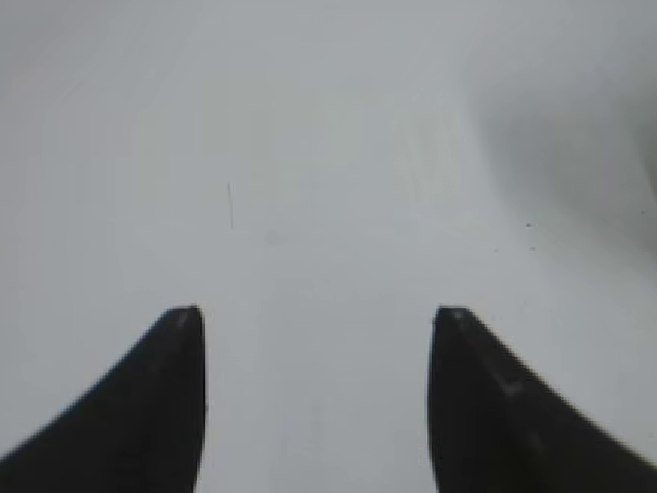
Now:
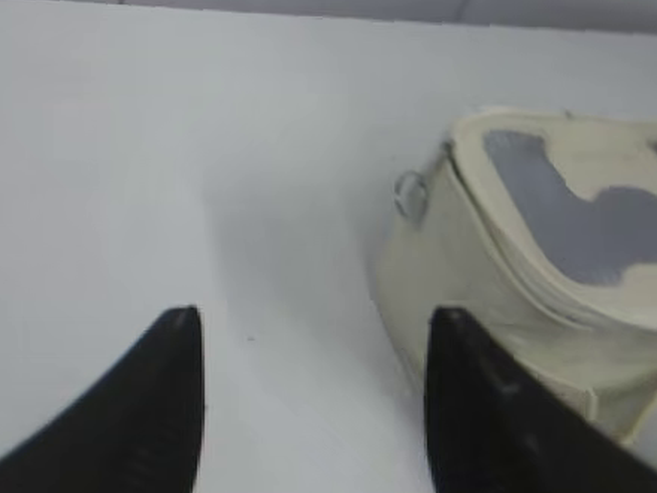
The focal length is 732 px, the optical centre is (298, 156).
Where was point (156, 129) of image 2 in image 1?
[416, 49]
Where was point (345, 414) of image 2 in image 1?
[626, 295]
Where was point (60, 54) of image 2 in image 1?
out of view
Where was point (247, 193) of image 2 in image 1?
[508, 101]
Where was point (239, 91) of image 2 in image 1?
[494, 13]
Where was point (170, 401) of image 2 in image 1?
on the gripper
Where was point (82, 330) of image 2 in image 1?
[365, 213]
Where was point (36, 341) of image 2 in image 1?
[327, 220]
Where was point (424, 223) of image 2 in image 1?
out of view
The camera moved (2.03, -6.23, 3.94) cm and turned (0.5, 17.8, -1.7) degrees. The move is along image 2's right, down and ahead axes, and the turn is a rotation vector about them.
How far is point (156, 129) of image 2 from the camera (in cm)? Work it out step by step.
Same point in image 1: (416, 49)
Lens distortion: small
Corrected for the turn = (416, 49) rotated by (-0.5, -17.8, 1.7) degrees = (190, 56)
Shift in y = 56 - 129 = -73 px
Pixels from centre = 56 - 156 = -100 px
Depth = (focal length * move down - pixels from centre * move ahead) / shift = (732 * (-6.23) - (-100) * 3.94) / (-73) = (-4560.36 - (-394)) / (-73) = -4166.36 / (-73) = 57.1 cm
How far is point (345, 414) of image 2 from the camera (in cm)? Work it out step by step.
Same point in image 1: (626, 295)
Lens distortion: small
Corrected for the turn = (626, 295) rotated by (-0.5, -17.8, 1.7) degrees = (376, 296)
Shift in y = 296 - 414 = -118 px
Pixels from centre = 296 - 156 = 140 px
Depth = (focal length * move down - pixels from centre * move ahead) / shift = (732 * (-6.23) - 140 * 3.94) / (-118) = (-4560.36 - 551.6) / (-118) = -5111.96 / (-118) = 43.3 cm
